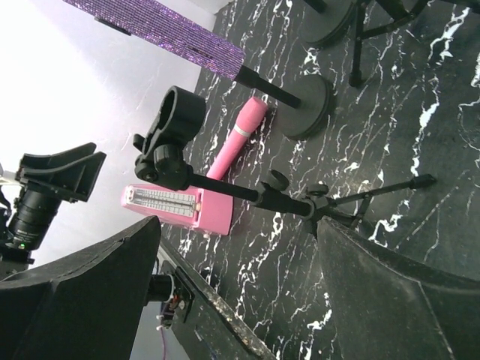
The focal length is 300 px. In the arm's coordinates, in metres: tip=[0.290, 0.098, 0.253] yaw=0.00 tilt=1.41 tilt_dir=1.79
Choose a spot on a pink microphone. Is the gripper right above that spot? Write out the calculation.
Pink microphone: at (252, 112)
Going straight down, the gripper lands at: (439, 267)
Error right in the picture ≈ -0.226 m
Error up in the picture ≈ 0.305 m
Picture right, in the arm's axes = (cos(yaw), sin(yaw)) = (cos(0.00), sin(0.00)) = (1.000, 0.000)
Picture up, in the arm's axes = (-sin(yaw), cos(yaw)) = (0.000, 1.000)
Move = error right * picture right + error up * picture up = -0.226 * (1.000, 0.000) + 0.305 * (0.000, 1.000) = (-0.226, 0.305) m
New position = tip + move = (0.290, 0.098) + (-0.226, 0.305) = (0.064, 0.403) m
Length of the move = sqrt((-0.226)^2 + 0.305^2) = 0.380 m
Lined up (within 0.02 m)? 0.380 >= 0.02, so no
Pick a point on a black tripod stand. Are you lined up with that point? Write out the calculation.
Black tripod stand: at (160, 165)
Going straight down, the gripper lands at: (439, 267)
Error right in the picture ≈ -0.037 m
Error up in the picture ≈ 0.039 m
Picture right, in the arm's axes = (cos(yaw), sin(yaw)) = (cos(0.00), sin(0.00)) = (1.000, 0.000)
Picture up, in the arm's axes = (-sin(yaw), cos(yaw)) = (0.000, 1.000)
Move = error right * picture right + error up * picture up = -0.037 * (1.000, 0.000) + 0.039 * (0.000, 1.000) = (-0.037, 0.039) m
New position = tip + move = (0.290, 0.098) + (-0.037, 0.039) = (0.253, 0.137) m
Length of the move = sqrt((-0.037)^2 + 0.039^2) = 0.054 m
Lined up (within 0.02 m)? 0.054 >= 0.02, so no
